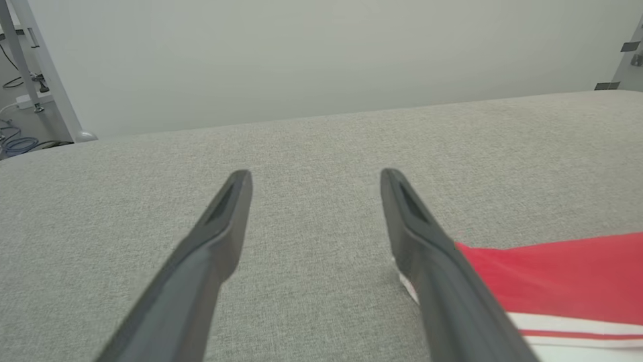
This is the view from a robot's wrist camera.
Camera-to-pixel (249, 18) range?
a: 46.2 in
b: 22.3 in

b

What is the distance between the camera and pixel (174, 280)?
a: 0.6 in
b: 5.5 in
c: 2.6 in
d: 1.3 in

c

Verify: pixel (432, 161) has smaller depth from the camera than pixel (19, 338).
a: No
b: Yes

a

Estimate the true distance between pixel (432, 161) and pixel (19, 338).
a: 14.3 in
b: 59.2 in
c: 23.0 in
d: 36.9 in

a

